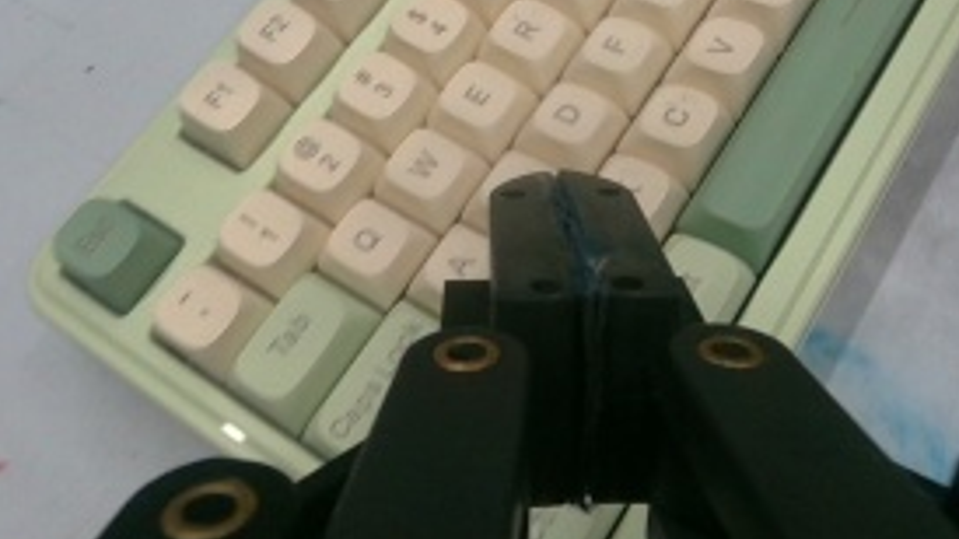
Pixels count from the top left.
The key at (376,246) measures 0.7 inches across.
The green space bar appears at a camera distance of 5.6 inches.
The depth at the key at (376,246) is 5.7 inches.
